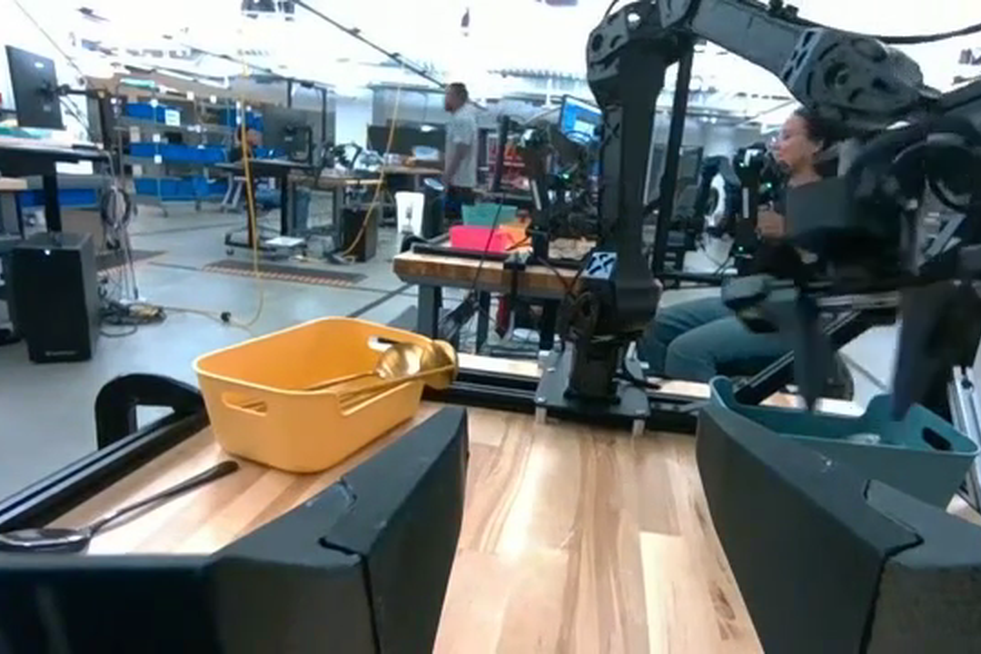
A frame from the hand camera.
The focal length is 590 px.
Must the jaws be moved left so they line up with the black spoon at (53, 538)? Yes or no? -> Yes.
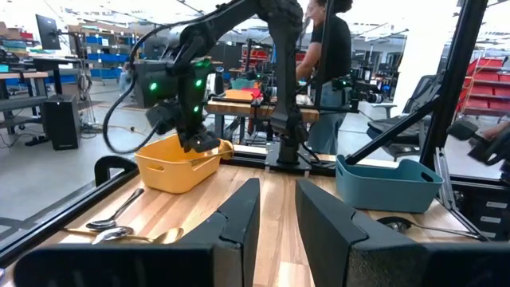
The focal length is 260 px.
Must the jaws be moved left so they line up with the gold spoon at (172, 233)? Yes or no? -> Yes.
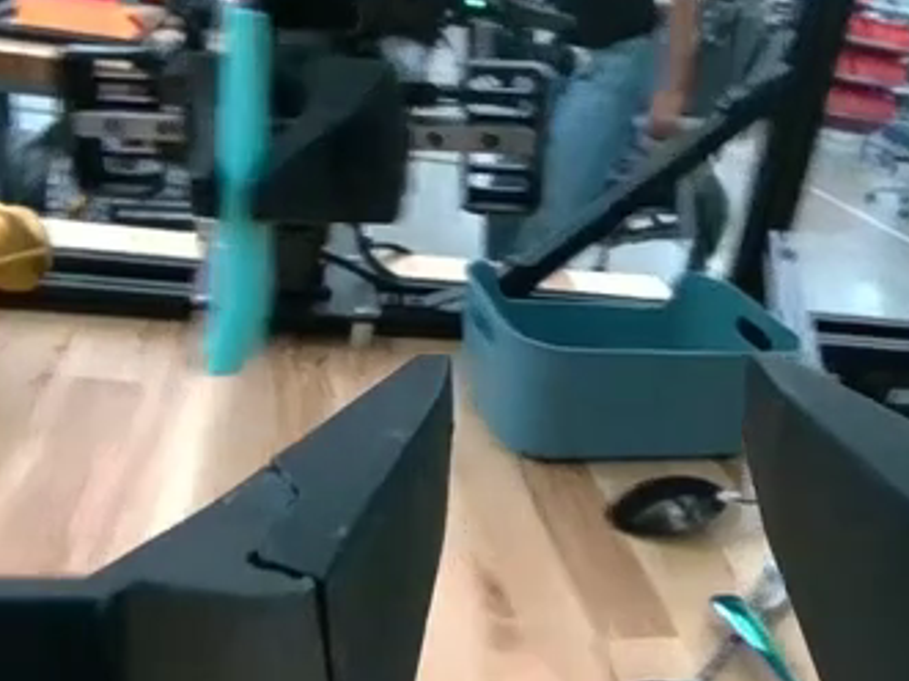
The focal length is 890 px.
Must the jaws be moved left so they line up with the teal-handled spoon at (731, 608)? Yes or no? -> No.
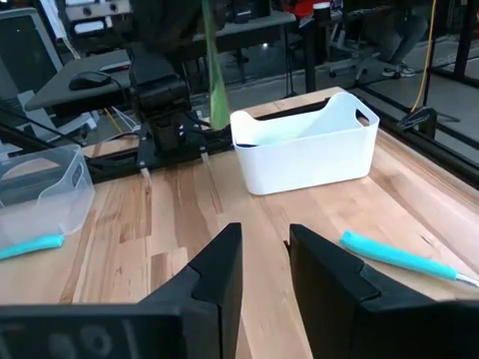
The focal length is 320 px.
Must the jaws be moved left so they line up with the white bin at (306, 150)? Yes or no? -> No.
